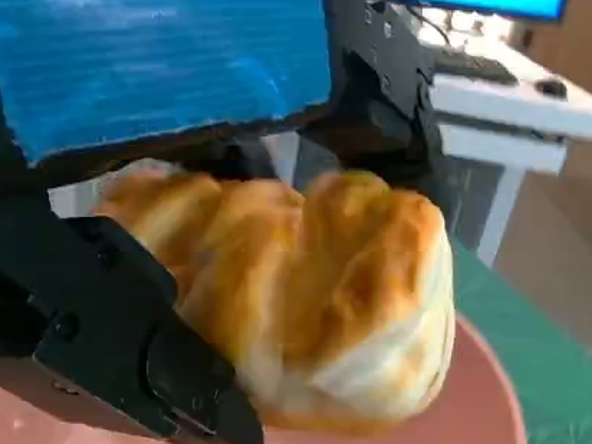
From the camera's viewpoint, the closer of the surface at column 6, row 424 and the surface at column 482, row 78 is the surface at column 6, row 424.
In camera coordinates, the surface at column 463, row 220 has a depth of 1305 millimeters.
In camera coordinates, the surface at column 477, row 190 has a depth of 1259 millimeters.
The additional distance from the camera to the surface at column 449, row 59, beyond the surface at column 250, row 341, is 995 millimeters.
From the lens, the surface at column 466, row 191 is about 1283 millimeters away.
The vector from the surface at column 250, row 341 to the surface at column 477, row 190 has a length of 1216 millimeters.
